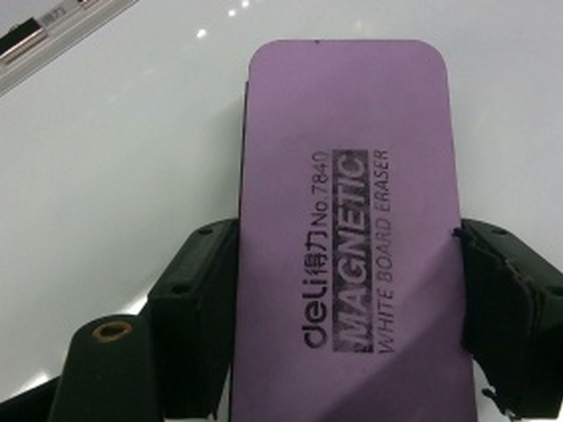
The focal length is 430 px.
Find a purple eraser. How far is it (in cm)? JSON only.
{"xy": [355, 407], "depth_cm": 7.8}
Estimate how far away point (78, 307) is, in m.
0.126
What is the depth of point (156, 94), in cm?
14.3
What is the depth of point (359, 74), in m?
0.098
